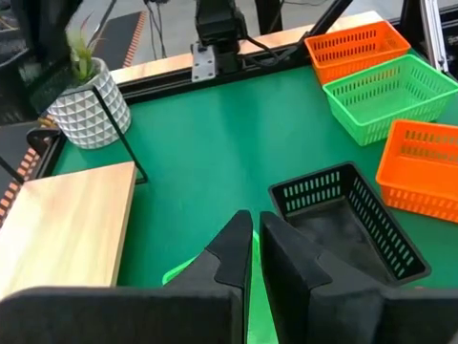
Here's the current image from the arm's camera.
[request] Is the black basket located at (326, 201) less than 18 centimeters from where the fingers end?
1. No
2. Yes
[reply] 1
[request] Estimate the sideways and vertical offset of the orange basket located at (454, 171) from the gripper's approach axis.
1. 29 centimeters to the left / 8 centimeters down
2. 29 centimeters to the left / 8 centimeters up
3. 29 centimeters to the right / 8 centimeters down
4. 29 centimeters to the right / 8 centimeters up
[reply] 3
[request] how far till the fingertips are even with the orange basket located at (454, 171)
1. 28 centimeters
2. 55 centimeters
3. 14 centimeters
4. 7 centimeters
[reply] 1
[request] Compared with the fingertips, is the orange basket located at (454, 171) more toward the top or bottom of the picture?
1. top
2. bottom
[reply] 1
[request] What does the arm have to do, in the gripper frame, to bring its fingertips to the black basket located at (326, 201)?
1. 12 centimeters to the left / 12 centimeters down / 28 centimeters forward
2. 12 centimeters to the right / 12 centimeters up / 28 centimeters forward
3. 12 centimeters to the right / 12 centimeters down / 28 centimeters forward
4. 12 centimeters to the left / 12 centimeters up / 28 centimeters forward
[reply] 3
